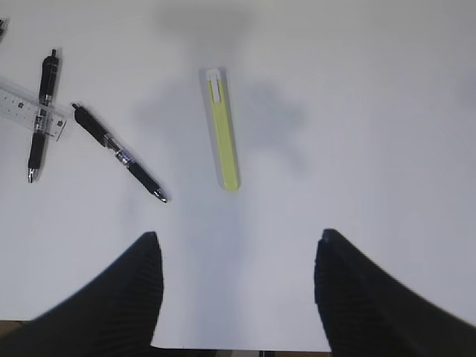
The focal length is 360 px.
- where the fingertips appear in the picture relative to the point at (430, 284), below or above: above
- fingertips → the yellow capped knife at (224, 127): 262 mm
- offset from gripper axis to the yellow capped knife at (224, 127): left 7 mm, down 47 mm
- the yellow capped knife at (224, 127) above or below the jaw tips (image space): above
